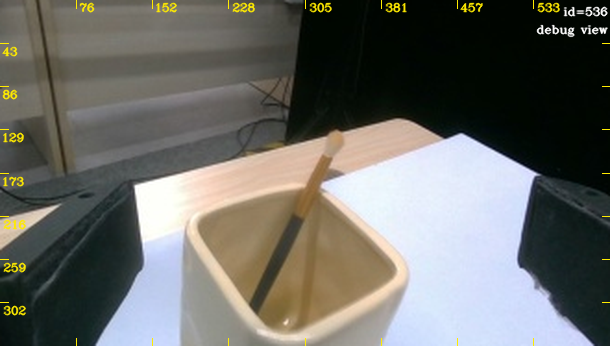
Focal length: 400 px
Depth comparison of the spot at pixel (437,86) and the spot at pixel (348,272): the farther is the spot at pixel (437,86).
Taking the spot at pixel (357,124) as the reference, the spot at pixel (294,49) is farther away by 24.0 centimeters.
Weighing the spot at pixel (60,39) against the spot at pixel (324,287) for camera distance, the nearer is the spot at pixel (324,287).
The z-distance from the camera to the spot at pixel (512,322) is 30.8 centimeters.
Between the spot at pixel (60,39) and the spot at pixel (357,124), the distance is 102.9 centimeters.
